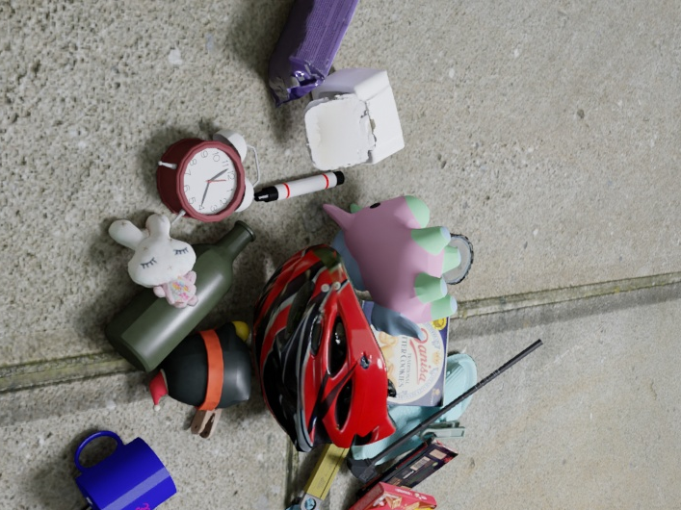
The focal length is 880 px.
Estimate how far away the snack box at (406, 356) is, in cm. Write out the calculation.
Edge pixels: (422, 323), (422, 406)
Actual size ≈ 11.7 cm
Size in the image = 406 − 323 = 83 px
Distance from the camera = focal length × actual size / size in the image = 880 × 11.7 / 83 = 124.0 cm
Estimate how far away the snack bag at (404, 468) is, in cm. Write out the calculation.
Edge pixels: (357, 499), (437, 440)
Actual size ≈ 14.9 cm
Size in the image = √((437 − 357)² + (499 − 440)²) = 99 px
Distance from the camera = focal length × actual size / size in the image = 880 × 14.9 / 99 = 132.4 cm
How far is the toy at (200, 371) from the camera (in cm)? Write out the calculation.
Edge pixels: (150, 380), (251, 379)
Actual size ≈ 11.9 cm
Size in the image = √((251 − 150)² + (380 − 379)²) = 101 px
Distance from the camera = focal length × actual size / size in the image = 880 × 11.9 / 101 = 103.7 cm
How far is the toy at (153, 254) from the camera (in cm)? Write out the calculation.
Edge pixels: (147, 217), (192, 306)
Actual size ≈ 11.0 cm
Size in the image = √((192 − 147)² + (306 − 217)²) = 100 px
Distance from the camera = focal length × actual size / size in the image = 880 × 11.0 / 100 = 96.8 cm
